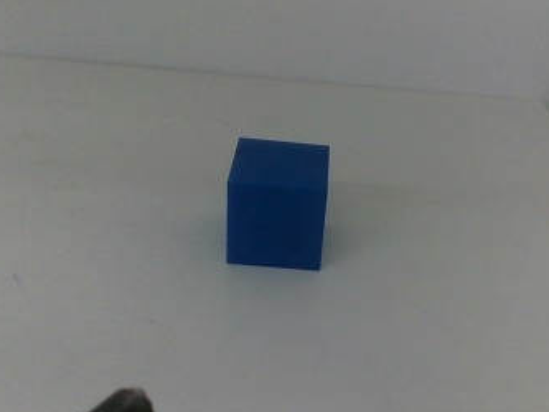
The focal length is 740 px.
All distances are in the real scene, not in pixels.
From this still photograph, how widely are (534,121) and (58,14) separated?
397 millimetres

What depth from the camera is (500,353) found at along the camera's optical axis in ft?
1.180

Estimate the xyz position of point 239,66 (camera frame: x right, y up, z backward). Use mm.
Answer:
(-29, 117, -642)

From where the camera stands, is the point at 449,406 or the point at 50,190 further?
the point at 50,190

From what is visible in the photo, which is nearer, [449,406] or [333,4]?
[449,406]

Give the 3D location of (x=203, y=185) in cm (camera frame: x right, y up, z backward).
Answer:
(-4.4, 1.3, -47.1)

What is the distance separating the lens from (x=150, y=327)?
1.173ft

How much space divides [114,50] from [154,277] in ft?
1.009

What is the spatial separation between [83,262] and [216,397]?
116 millimetres

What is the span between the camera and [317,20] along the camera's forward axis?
2.036ft

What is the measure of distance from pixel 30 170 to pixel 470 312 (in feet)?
0.892

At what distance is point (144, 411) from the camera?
0.108 m

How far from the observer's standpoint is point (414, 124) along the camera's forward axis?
1.896 ft

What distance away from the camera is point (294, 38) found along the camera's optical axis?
2.068 feet

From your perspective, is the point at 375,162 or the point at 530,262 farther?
the point at 375,162

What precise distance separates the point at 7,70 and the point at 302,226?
0.992 feet

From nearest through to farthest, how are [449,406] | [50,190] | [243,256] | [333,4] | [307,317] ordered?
1. [449,406]
2. [307,317]
3. [243,256]
4. [50,190]
5. [333,4]

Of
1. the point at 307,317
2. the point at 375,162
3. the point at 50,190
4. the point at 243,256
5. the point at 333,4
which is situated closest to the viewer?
the point at 307,317

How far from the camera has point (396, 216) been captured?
459 mm

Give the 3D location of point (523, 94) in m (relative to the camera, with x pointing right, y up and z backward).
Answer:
(0.218, 0.098, -0.642)

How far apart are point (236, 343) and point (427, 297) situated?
0.109 m

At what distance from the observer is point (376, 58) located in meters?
0.634

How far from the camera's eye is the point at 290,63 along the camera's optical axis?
0.640 m
